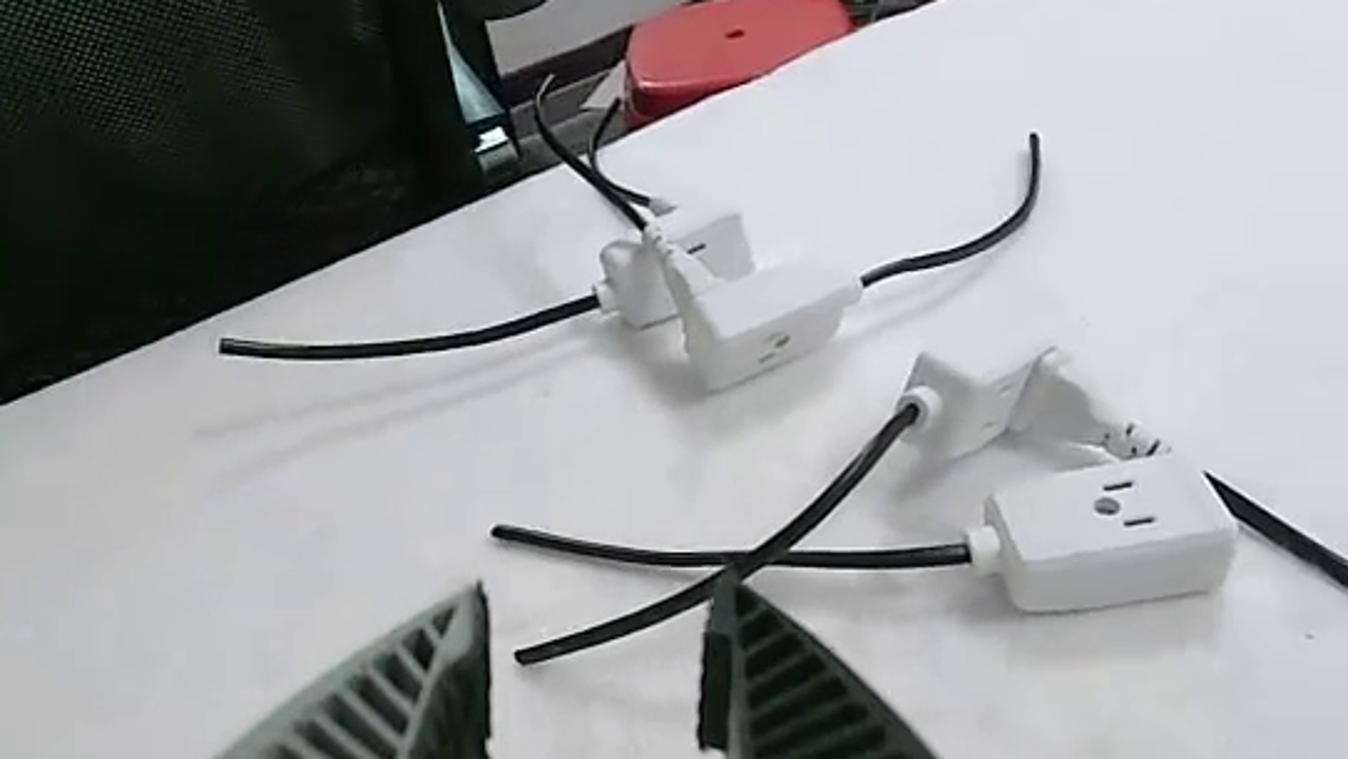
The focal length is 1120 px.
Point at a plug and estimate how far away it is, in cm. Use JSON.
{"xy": [1125, 533], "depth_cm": 25.1}
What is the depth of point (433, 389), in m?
0.393
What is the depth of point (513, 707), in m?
0.278
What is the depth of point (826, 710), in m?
0.103
